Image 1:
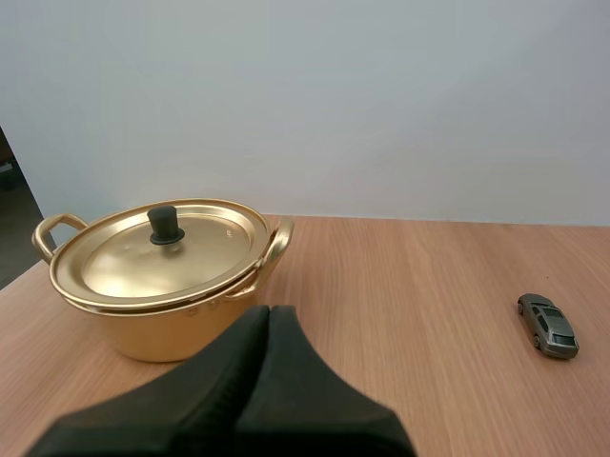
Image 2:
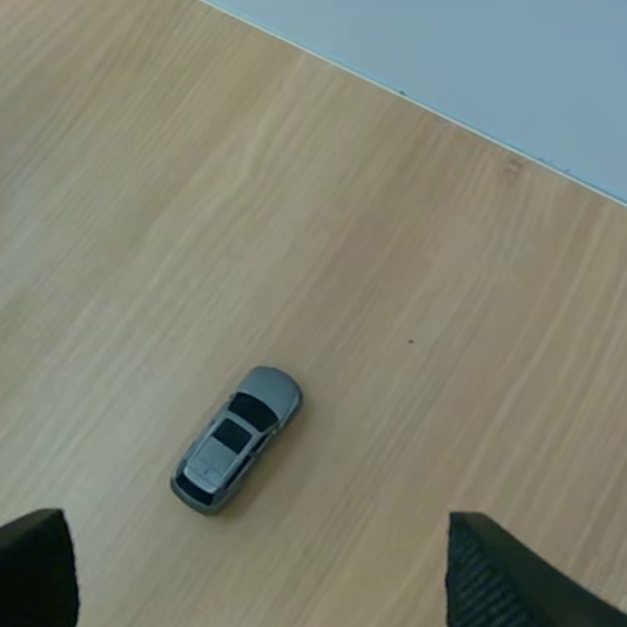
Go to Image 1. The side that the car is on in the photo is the right.
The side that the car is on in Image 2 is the left.
